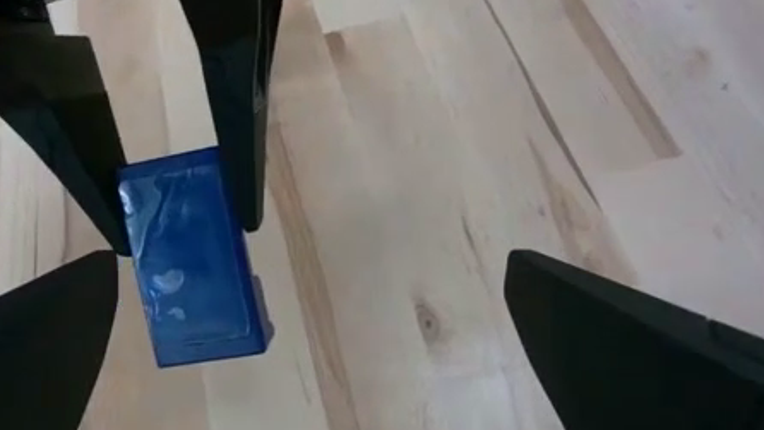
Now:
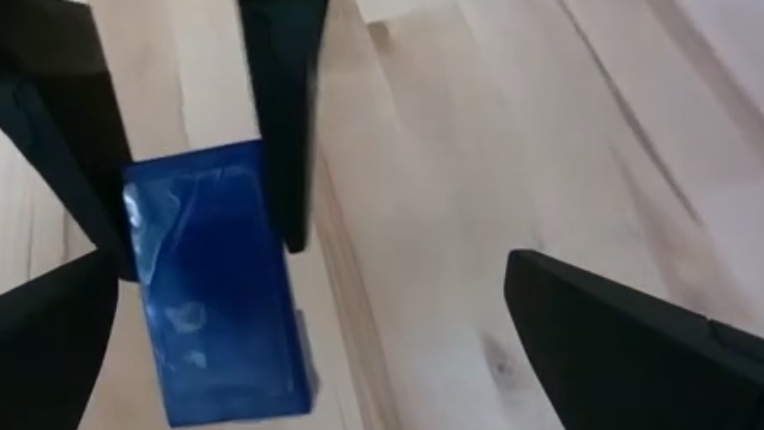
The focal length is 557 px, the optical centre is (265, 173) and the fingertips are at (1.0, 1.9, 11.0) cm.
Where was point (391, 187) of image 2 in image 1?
[342, 175]
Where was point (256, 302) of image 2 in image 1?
[221, 270]
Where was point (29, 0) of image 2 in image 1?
[44, 41]
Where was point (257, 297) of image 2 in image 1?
[222, 265]
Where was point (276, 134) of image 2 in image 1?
[230, 144]
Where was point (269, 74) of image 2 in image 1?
[223, 101]
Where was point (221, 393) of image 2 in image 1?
[196, 338]
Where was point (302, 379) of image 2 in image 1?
[258, 327]
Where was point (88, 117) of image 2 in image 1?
[89, 125]
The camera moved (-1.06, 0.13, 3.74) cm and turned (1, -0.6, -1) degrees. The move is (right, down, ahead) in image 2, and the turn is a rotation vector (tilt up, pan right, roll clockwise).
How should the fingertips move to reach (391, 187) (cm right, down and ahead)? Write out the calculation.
Same point in image 1: (342, 175)
Lens distortion: small
With the camera's turn undone = (342, 175) rotated by (-1, 0.6, 1) degrees = (348, 186)
Parallax in x = 348 - 391 = -43 px
Pixels from centre = 348 - 265 = 83 px
Depth = (focal length × move right - pixels from centre × move ahead) / parallax = (557 × (-1.06) - 83 × 3.74) / (-43) = (-590.42 - 310.42) / (-43) = -900.84 / (-43) = 20.9 cm
Right of the camera = (x - centre x) × depth / focal length = (391 - 265) × 20.9 / 557 = 4.7 cm
Down from the camera = (y - centre y) × depth / focal length = (187 - 173) × 20.9 / 557 = 0.5 cm
From the fingertips = (right, down, depth) - fingertips = (4.7, 0.5, 20.9) - (1.0, 1.9, 11.0) = (3.7, -1.4, 9.9) cm
Is that point where the fingertips would close? no
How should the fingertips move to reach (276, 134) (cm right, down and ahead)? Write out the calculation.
Same point in image 1: (230, 144)
Lens distortion: small
With the camera's turn undone = (230, 144) rotated by (-1, 0.6, 1) degrees = (236, 153)
Parallax in x = 236 - 276 = -40 px
Pixels from centre = 236 - 265 = -29 px
Depth = (focal length × move right - pixels from centre × move ahead) / parallax = (557 × (-1.06) - (-29) × 3.74) / (-40) = (-590.42 - (-108.46)) / (-40) = -481.96 / (-40) = 12.0 cm
Right of the camera = (x - centre x) × depth / focal length = (276 - 265) × 12.0 / 557 = 0.2 cm
Down from the camera = (y - centre y) × depth / focal length = (134 - 173) × 12.0 / 557 = -0.8 cm
From the fingertips = (right, down, depth) - fingertips = (0.2, -0.8, 12.0) - (1.0, 1.9, 11.0) = (-0.8, -2.7, 1.0) cm
Is that point where the fingertips would close? no
